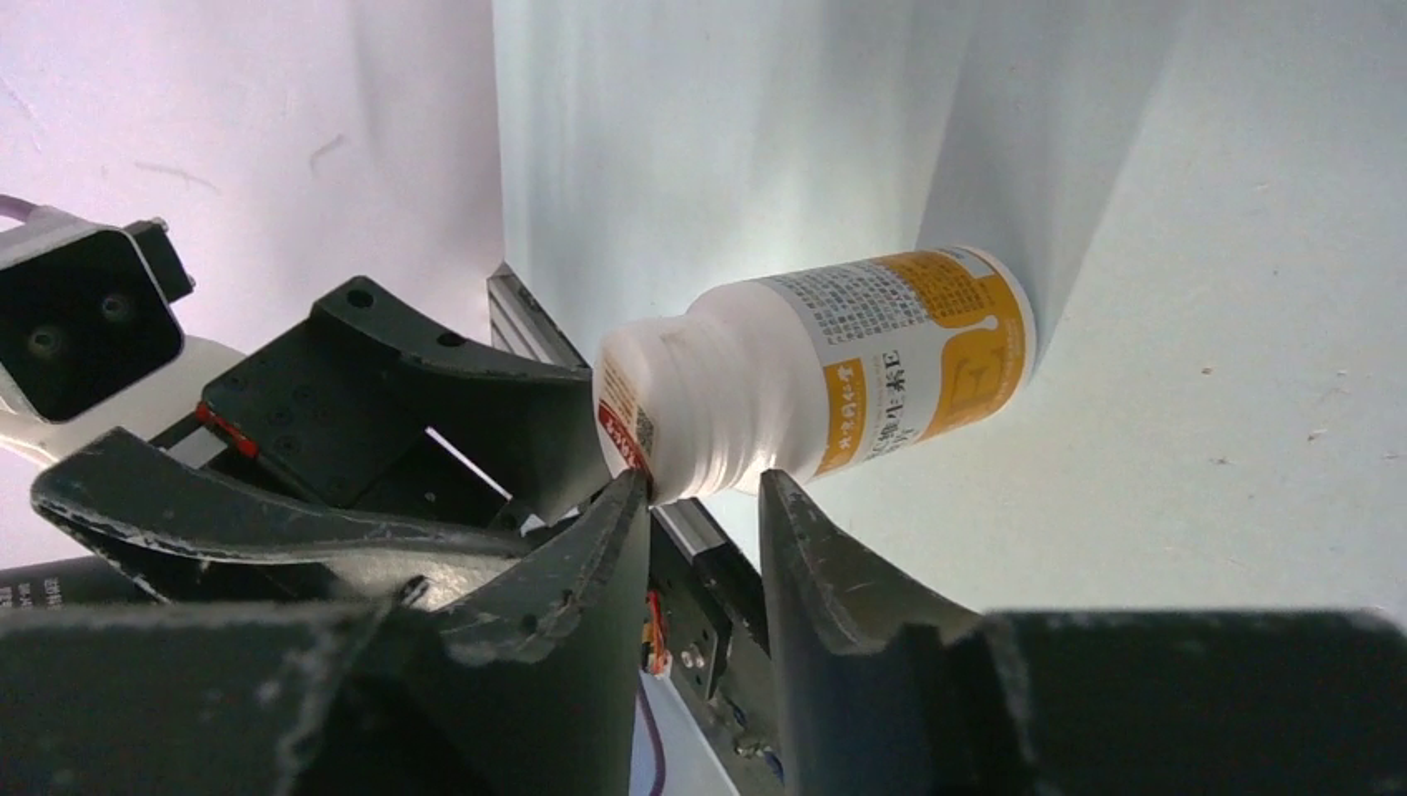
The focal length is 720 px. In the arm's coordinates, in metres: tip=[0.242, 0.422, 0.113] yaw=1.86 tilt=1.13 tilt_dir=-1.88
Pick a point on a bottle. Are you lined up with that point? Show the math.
Bottle: at (828, 364)
Where the gripper would land if lowered straight down: (818, 454)
Offset right in the image ≈ 0.001 m
Offset up in the image ≈ 0.023 m
Image right, in the arm's axes = (cos(yaw), sin(yaw)) = (cos(1.86), sin(1.86)) = (-0.285, 0.958)
Image up, in the arm's axes = (-sin(yaw), cos(yaw)) = (-0.958, -0.285)
Move = offset right · image right + offset up · image up = 0.001 · (-0.285, 0.958) + 0.023 · (-0.958, -0.285) = (-0.022, -0.006) m
Goal = tip + move = (0.242, 0.422) + (-0.022, -0.006) = (0.220, 0.416) m
Length of the move = √((-0.022)² + (-0.006)²) = 0.023 m
Lined up (within 0.02 m)? 0.023 ≥ 0.02, so no
